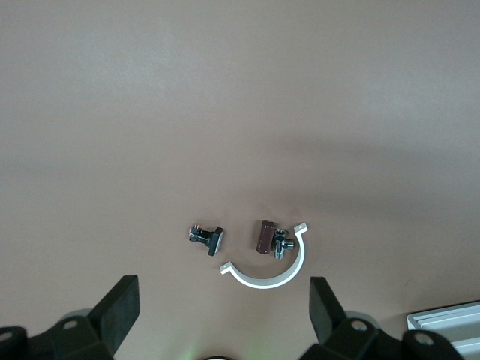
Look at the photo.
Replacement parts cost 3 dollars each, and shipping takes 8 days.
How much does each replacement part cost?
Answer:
3 dollars
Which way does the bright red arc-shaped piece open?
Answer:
The arc-shaped piece is white, not red; it opens toward the upper left.
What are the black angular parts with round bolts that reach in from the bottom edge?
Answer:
The gripper's fingers
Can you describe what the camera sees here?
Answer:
A few small parts lie on a plain beige surface: a white curved strip, a dark brown cylinder-like piece and two small dark clip-like pieces. Black gripper fingers show along the bottom edge, and part of a pale grey object with a raised rim is visible at the lower right.
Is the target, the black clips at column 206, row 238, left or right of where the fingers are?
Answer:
left
